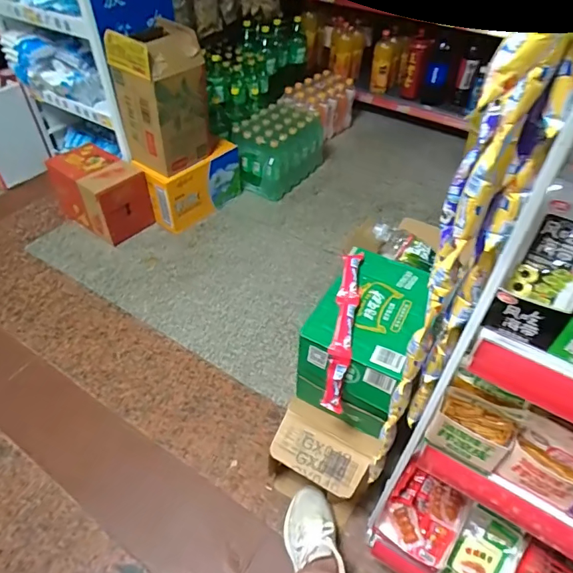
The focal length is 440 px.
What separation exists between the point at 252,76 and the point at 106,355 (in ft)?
4.293

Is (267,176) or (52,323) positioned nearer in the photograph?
(52,323)

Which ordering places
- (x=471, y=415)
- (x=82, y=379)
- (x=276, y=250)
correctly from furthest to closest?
(x=276, y=250)
(x=82, y=379)
(x=471, y=415)

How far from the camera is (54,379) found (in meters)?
1.193

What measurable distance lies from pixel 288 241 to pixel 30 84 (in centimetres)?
114.5

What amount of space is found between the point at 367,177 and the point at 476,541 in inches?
54.60

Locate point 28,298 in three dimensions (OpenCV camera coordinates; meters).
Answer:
(-0.801, 0.038, 1.371)

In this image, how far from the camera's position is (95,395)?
3.758 feet

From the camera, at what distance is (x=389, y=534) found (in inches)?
32.86

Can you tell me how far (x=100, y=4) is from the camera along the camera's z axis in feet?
3.957

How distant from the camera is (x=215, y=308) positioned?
1.353 meters

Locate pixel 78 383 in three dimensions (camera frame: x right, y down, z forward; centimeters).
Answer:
(-55.6, 26.0, 117.9)

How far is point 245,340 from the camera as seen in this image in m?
1.269

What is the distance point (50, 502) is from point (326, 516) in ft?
1.941

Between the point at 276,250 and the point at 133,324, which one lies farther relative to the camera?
the point at 276,250

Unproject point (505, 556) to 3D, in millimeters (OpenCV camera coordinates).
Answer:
(375, 463, 757)

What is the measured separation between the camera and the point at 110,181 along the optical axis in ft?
4.851

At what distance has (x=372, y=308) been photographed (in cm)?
81.2

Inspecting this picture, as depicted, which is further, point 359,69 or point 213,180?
point 359,69

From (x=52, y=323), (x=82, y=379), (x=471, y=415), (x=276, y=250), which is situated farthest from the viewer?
(x=276, y=250)

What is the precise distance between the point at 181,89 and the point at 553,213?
1168 millimetres

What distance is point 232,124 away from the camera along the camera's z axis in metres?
1.692

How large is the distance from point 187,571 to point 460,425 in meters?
0.647
